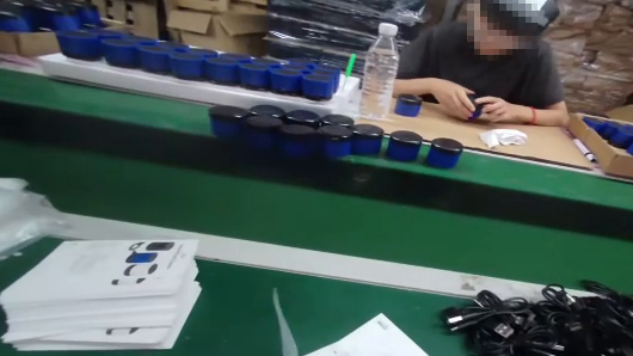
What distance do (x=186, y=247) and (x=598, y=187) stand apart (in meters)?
0.713

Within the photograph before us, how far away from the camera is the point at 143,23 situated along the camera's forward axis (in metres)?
3.509

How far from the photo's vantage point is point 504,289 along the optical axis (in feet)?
1.221

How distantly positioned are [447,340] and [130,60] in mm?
837

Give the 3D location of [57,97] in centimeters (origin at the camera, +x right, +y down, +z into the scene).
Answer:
(-41.1, -17.4, 79.5)

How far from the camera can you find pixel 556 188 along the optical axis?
0.625 meters

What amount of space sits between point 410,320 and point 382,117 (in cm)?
59.9

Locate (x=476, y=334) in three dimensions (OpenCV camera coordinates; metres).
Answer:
(0.144, 0.191, 0.306)

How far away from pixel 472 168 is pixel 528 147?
7.20 inches

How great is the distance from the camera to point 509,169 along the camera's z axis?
0.674 metres

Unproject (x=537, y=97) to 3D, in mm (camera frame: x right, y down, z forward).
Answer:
(606, -305, 943)

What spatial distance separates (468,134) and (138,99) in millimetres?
640

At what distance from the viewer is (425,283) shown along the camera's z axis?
0.384m

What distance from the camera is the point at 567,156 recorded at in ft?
2.371

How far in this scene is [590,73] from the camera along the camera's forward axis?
124.38 inches

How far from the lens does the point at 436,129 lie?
2.683ft

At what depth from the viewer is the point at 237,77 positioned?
826 millimetres
